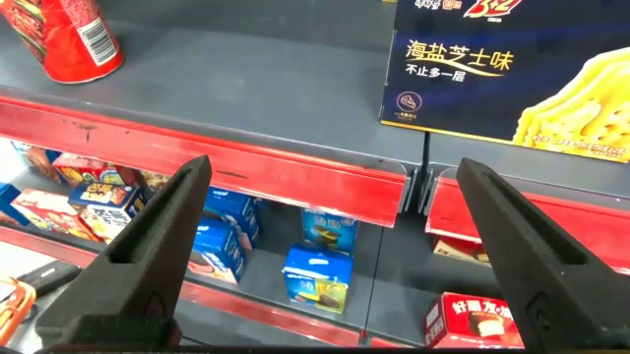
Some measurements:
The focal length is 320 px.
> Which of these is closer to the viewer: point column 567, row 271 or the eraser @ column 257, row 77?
No eraser in this image.
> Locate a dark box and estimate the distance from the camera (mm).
column 512, row 68, 187 millimetres
